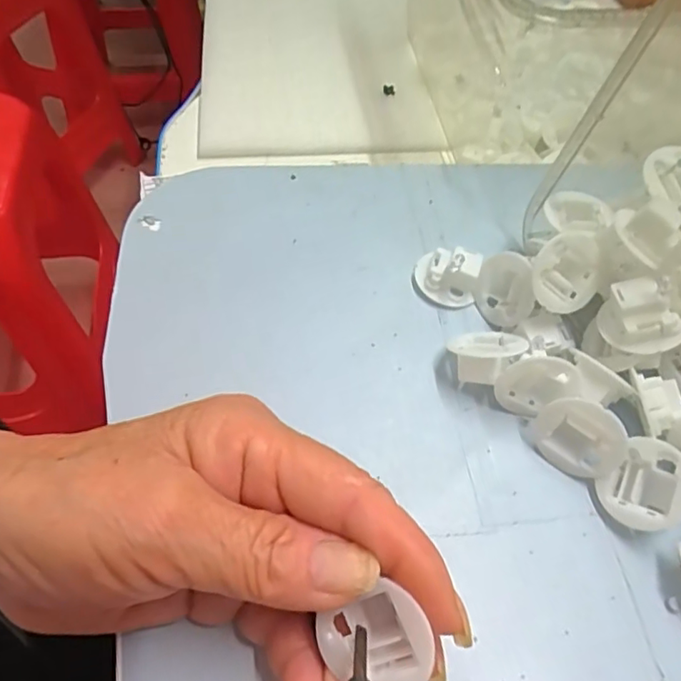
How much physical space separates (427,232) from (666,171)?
0.107 metres

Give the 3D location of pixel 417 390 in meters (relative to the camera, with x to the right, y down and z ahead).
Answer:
(0.033, 0.021, 0.246)

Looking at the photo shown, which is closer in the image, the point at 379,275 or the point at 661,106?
the point at 379,275

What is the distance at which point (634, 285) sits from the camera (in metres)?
0.227

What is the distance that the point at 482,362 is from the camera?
0.232 meters

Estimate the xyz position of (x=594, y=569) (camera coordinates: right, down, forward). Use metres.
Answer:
(0.092, 0.083, 0.209)

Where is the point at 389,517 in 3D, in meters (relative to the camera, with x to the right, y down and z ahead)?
(0.013, 0.047, 0.155)

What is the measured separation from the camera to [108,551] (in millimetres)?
134

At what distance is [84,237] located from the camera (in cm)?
106.4

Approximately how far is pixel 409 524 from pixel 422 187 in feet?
0.671

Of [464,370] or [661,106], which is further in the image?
[661,106]

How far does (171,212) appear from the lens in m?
0.286

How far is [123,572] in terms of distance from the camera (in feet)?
0.446

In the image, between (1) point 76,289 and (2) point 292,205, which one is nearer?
(2) point 292,205

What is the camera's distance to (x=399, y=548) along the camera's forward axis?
151 mm

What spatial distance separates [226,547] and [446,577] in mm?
58

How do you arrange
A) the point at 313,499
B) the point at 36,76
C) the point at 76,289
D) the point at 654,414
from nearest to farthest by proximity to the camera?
1. the point at 313,499
2. the point at 654,414
3. the point at 76,289
4. the point at 36,76

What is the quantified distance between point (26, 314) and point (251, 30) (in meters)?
0.444

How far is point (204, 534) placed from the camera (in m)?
0.141

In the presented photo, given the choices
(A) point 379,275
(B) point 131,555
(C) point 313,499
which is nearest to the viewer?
(B) point 131,555

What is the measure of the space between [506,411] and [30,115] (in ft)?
2.743

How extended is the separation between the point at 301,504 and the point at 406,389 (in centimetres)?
10.1

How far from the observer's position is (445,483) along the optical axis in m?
0.223
